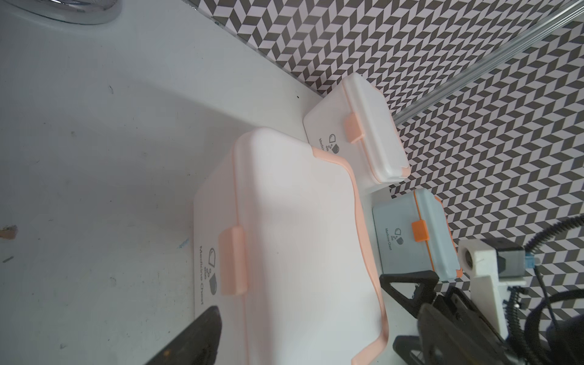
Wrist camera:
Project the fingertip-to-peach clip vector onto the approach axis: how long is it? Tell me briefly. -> About 4.8 centimetres along the axis.
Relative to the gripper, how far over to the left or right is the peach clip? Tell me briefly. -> 5.3 centimetres left, more or less.
